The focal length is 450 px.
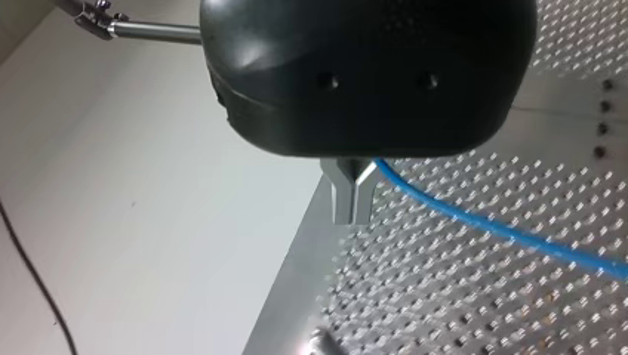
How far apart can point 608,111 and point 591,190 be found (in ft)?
0.319

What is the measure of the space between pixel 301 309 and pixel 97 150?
1.571 meters

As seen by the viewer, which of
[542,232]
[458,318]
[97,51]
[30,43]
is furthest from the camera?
[30,43]

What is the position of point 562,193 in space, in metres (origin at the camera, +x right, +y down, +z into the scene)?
(0.221, 0.001, 0.411)

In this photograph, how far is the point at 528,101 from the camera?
1.563 ft

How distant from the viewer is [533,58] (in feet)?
1.663

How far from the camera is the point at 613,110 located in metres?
0.446

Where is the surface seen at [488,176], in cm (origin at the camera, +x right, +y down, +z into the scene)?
(16.4, -1.4, 43.8)

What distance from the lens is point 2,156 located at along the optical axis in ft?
6.027

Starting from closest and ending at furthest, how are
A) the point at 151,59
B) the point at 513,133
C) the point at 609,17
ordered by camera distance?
the point at 513,133 → the point at 609,17 → the point at 151,59

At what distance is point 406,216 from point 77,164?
1.612m

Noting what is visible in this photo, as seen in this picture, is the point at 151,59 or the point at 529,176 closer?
the point at 529,176

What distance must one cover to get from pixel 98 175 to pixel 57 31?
1116 millimetres

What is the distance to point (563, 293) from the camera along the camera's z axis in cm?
36.3

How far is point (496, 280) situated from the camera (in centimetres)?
38.1

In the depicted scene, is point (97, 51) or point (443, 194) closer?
point (443, 194)

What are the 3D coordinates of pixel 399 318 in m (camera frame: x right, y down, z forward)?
(0.068, 0.108, 0.382)

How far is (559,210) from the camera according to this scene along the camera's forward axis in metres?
0.402

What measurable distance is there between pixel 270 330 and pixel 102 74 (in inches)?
75.45

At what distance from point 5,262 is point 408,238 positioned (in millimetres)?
1601

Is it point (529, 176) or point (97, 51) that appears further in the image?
point (97, 51)

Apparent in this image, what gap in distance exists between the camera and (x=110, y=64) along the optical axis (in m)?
2.001

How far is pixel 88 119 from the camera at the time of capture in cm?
182.8
